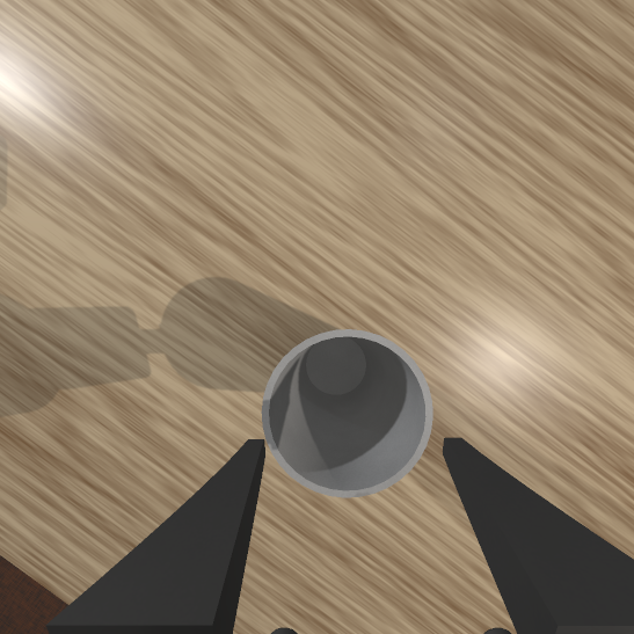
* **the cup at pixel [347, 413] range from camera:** 9 inches.
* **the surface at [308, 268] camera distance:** 10 inches.
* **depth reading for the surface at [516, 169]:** 10 inches.
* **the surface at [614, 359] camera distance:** 10 inches.
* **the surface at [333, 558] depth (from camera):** 10 inches.
